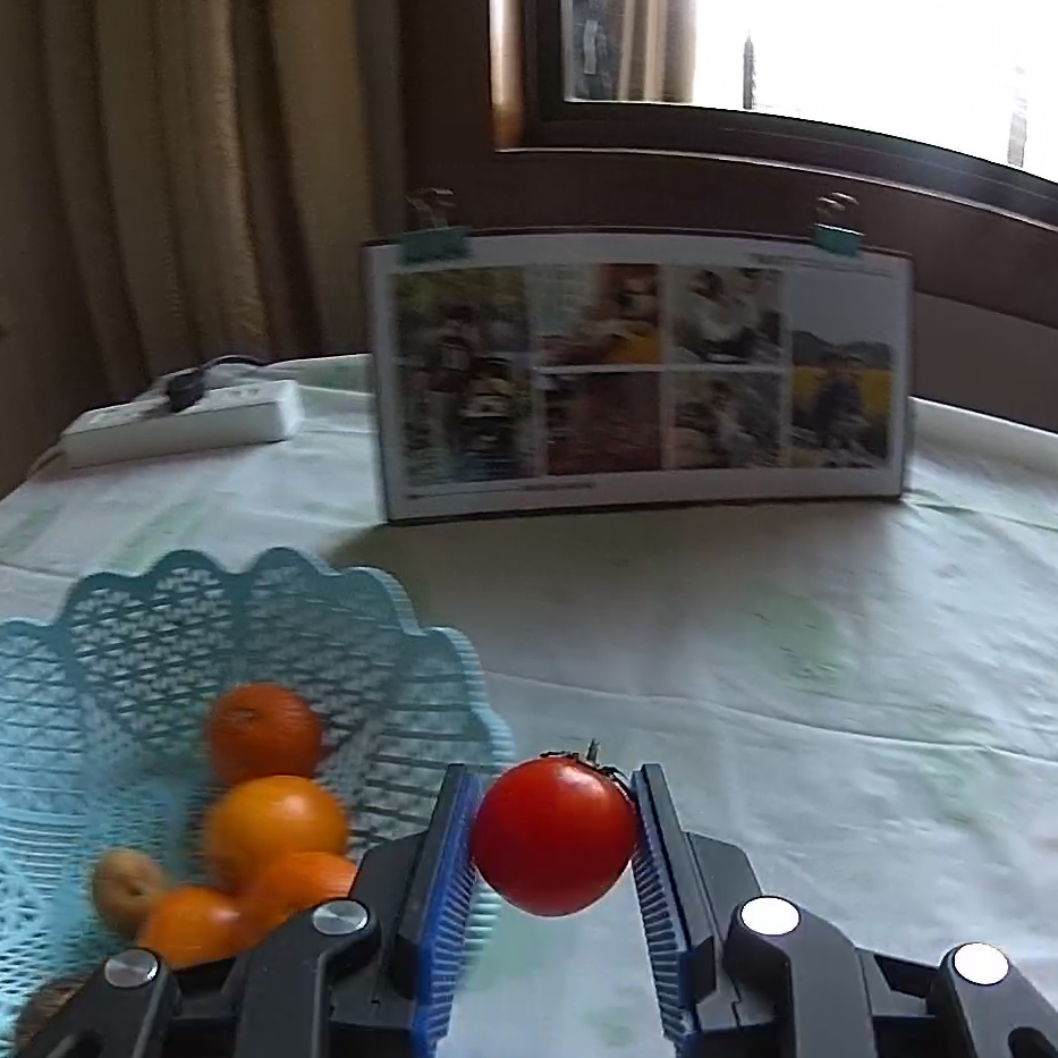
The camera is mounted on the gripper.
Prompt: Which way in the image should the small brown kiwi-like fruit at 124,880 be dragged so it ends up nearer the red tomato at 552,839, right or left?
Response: Right.

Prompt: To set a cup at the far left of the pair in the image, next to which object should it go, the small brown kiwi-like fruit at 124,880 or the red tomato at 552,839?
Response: The small brown kiwi-like fruit.

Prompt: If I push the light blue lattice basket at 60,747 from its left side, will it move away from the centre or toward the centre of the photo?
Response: Toward the centre.

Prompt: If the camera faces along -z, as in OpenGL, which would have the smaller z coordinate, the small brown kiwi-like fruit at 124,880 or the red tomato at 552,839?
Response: The small brown kiwi-like fruit.

